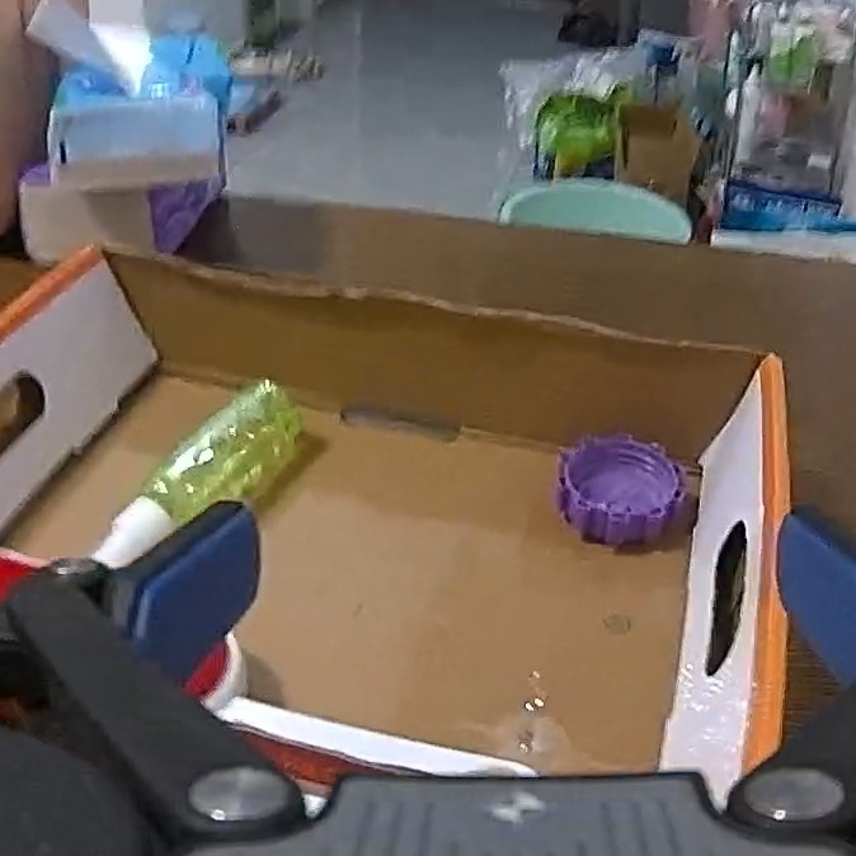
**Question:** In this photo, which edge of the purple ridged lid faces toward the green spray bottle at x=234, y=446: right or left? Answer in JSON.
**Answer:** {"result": "left"}

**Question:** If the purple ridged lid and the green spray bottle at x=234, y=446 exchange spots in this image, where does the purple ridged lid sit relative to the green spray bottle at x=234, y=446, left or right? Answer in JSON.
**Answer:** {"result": "left"}

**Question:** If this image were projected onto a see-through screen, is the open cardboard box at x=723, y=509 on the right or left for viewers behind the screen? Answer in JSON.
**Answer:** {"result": "left"}

